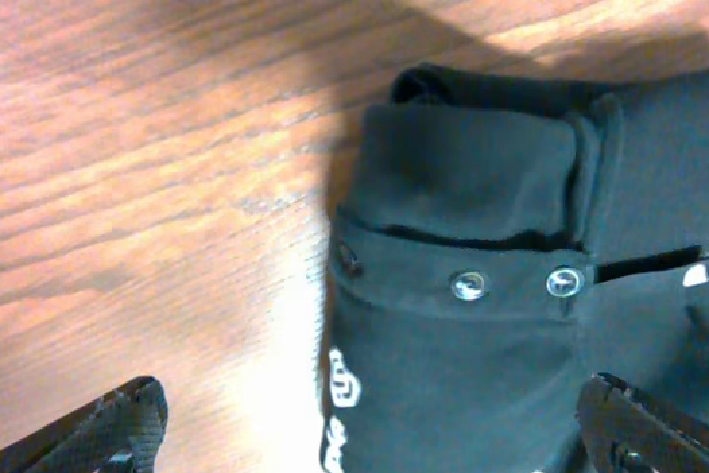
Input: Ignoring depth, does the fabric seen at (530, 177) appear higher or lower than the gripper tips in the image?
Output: In the image, the fabric seen at (530, 177) appears higher than the gripper tips.
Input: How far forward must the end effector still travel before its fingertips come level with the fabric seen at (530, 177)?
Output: 79 mm along the approach axis.
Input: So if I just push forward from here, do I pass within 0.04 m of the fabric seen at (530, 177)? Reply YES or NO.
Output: NO
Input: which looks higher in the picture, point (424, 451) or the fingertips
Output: The fingertips are higher in the picture.
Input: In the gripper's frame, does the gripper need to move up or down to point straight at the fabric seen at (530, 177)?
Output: Go up.
